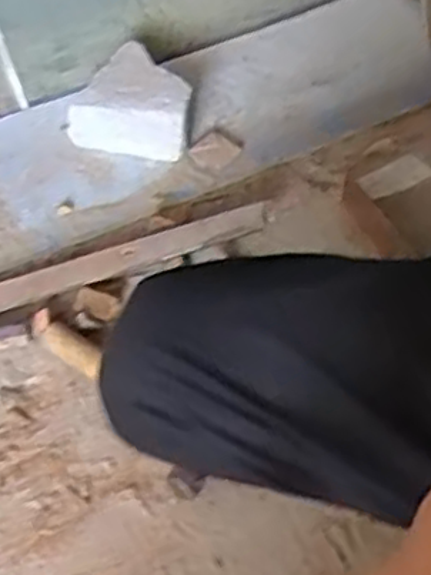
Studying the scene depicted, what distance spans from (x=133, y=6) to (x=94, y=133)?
8.05 inches

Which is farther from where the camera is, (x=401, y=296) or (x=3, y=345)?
(x=3, y=345)

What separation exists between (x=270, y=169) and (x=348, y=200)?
0.340 feet

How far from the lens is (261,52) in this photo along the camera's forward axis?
3.674 feet

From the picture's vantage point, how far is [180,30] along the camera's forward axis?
3.655 feet

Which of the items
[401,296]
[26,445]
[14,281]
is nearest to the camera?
[401,296]

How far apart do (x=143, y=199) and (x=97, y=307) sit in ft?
0.525

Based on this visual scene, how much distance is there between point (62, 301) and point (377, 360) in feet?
1.511

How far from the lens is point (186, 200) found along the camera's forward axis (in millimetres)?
960

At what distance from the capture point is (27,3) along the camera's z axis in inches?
40.03

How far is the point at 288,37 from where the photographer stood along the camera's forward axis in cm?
113.8

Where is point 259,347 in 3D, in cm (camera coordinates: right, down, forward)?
(2.4, 3.3, 49.6)

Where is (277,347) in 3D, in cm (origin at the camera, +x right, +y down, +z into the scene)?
(3.5, 3.3, 49.4)

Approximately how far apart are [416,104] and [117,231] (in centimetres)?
41.0

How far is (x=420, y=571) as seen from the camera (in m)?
0.277

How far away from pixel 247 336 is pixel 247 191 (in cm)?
49.2

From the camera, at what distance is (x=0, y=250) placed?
36.14 inches

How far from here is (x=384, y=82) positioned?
1.078 metres

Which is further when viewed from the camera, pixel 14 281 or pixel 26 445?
pixel 14 281

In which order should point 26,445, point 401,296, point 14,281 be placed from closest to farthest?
point 401,296 < point 26,445 < point 14,281

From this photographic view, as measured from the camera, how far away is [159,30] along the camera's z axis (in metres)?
1.097

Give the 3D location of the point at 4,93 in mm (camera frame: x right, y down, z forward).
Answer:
(-264, -244, 1043)
